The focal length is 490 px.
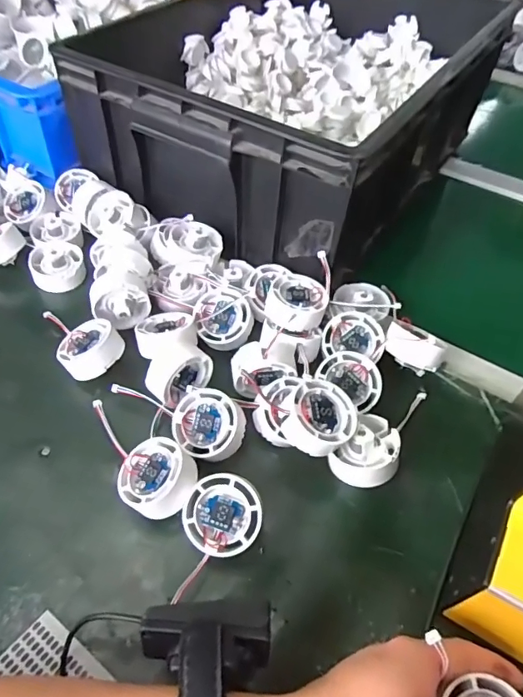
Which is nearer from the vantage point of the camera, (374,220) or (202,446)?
(202,446)

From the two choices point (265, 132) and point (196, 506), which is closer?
point (196, 506)

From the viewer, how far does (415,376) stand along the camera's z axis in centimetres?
45.4

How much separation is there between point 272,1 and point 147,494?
0.720 m

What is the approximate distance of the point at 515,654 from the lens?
30.4 cm

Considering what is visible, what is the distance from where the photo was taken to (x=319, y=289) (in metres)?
0.459

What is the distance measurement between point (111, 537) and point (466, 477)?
0.279 metres

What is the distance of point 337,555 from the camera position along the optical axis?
351 millimetres

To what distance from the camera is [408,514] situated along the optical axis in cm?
37.2

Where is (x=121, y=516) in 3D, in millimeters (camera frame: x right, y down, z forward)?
(-105, 126, 354)

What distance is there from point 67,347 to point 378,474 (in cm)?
28.5

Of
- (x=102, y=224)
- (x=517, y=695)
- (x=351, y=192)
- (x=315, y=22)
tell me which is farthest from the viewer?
(x=315, y=22)

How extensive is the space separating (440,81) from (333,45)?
1.032ft

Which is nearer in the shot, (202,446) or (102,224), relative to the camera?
(202,446)

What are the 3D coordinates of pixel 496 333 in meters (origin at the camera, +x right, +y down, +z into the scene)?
(0.534, -0.033, 1.152)

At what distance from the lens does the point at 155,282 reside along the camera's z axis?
48.7 cm

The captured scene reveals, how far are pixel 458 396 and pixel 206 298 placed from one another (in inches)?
9.62

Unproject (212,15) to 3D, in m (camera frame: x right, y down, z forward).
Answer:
(-0.068, -0.455, 0.674)

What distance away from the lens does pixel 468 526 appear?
0.363 metres

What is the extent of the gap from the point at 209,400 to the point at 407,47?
1.943 ft

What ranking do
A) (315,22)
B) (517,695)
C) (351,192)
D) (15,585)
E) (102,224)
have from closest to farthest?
1. (517,695)
2. (15,585)
3. (351,192)
4. (102,224)
5. (315,22)

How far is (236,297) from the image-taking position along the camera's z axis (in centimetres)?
45.3

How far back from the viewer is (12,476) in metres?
0.372
